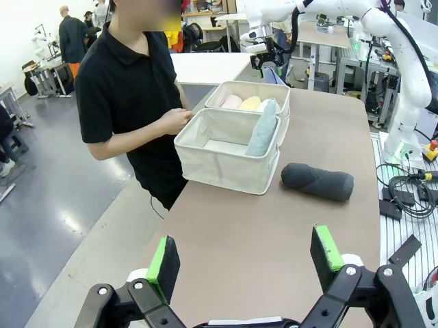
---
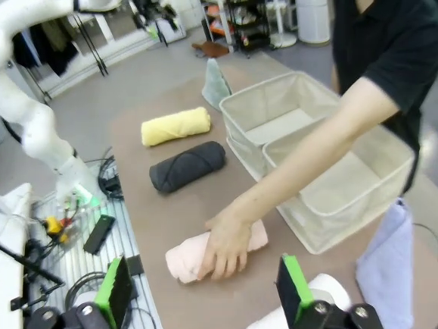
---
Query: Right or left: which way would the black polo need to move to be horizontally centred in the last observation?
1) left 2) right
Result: 1
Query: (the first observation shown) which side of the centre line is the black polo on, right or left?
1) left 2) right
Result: 1
